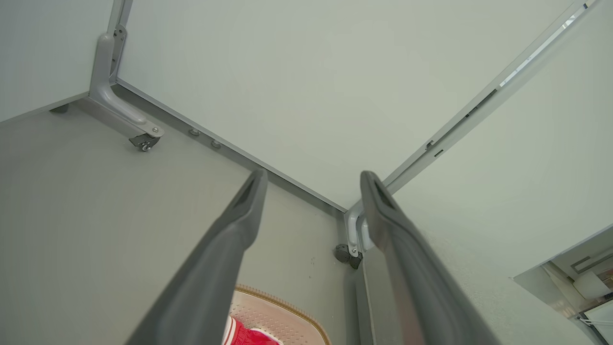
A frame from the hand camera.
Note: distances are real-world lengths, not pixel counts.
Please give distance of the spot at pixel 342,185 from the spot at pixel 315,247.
24.7 cm
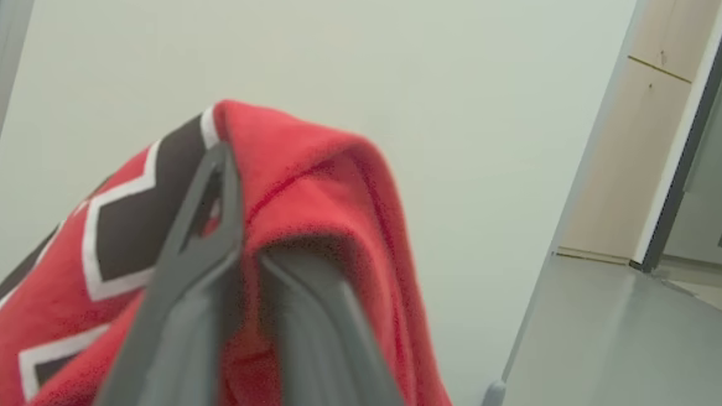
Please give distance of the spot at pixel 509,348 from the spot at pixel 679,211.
355.1 cm
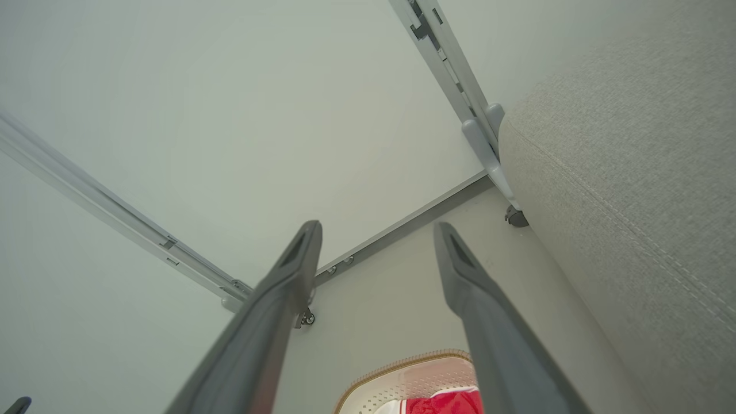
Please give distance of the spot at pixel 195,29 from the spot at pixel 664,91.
81.2 cm
